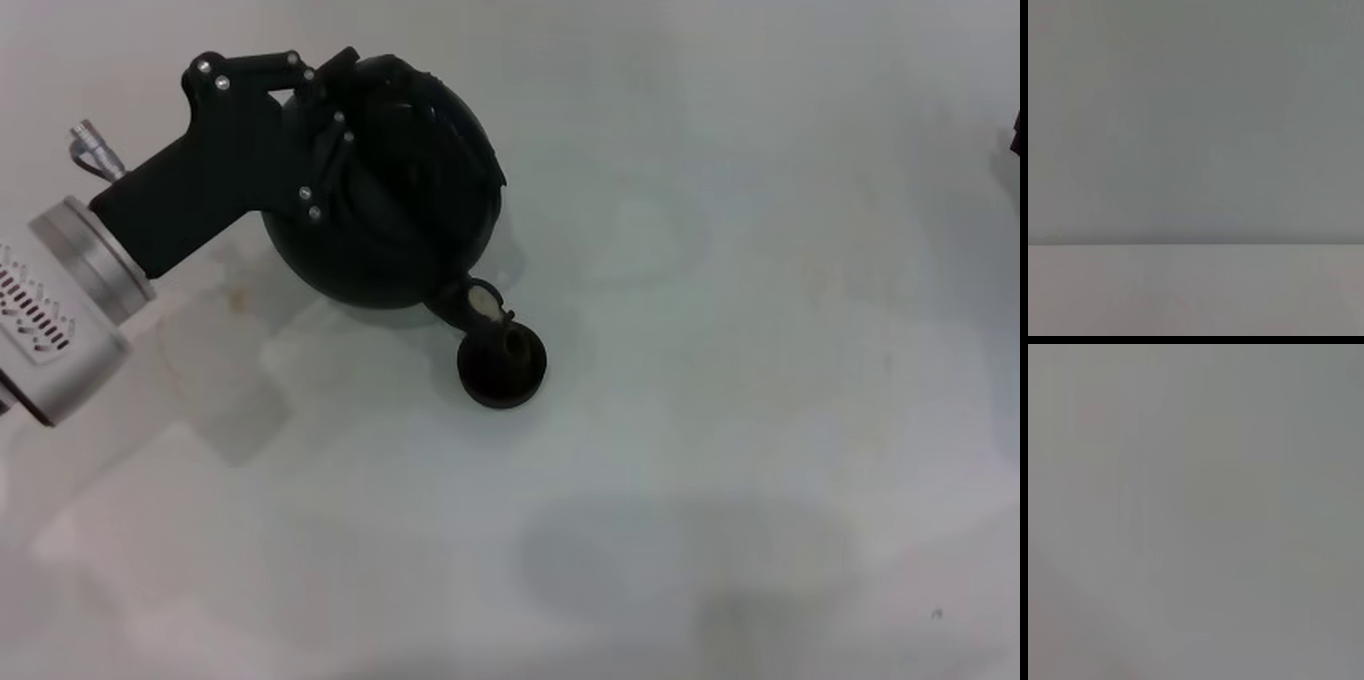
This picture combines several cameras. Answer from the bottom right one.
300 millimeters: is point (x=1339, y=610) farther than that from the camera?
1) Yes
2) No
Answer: 1
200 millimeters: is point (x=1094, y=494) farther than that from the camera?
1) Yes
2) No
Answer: 1
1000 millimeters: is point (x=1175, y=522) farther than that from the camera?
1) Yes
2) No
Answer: 2
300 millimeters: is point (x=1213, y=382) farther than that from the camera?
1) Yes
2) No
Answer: 1
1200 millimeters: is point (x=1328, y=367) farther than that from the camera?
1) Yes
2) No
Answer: 2
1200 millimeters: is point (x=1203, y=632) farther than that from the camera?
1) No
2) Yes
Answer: 1
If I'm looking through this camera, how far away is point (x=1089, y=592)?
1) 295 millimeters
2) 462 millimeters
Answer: 2
